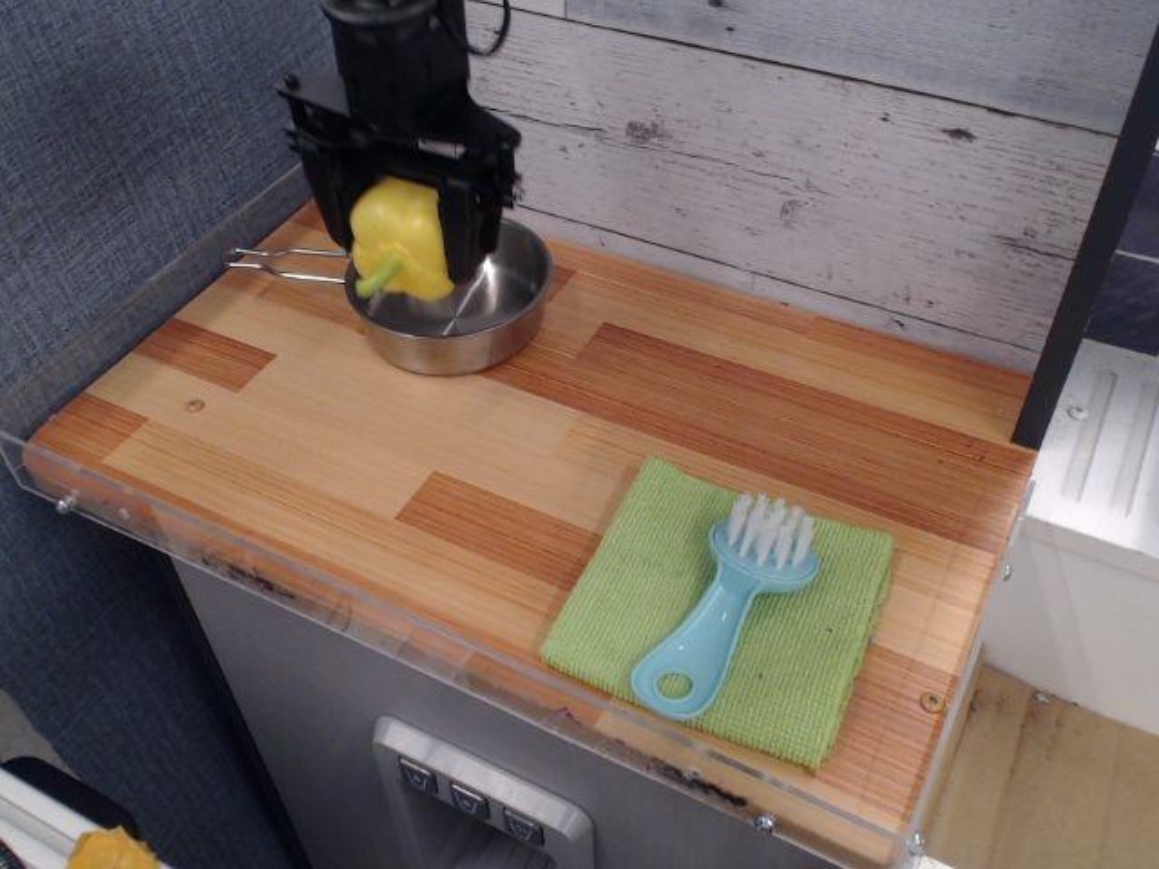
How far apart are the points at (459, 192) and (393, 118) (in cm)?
3.5
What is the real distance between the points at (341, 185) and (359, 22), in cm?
8.6
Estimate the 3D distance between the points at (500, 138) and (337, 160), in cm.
7.4
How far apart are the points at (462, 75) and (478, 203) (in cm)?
5.4
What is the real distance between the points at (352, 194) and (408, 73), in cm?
7.7
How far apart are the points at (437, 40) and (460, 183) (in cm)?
5.2
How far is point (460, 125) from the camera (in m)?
0.405
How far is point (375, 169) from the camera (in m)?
0.432
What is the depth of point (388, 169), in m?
0.429
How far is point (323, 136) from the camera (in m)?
0.428
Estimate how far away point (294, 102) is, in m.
0.430
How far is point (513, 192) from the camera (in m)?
0.414
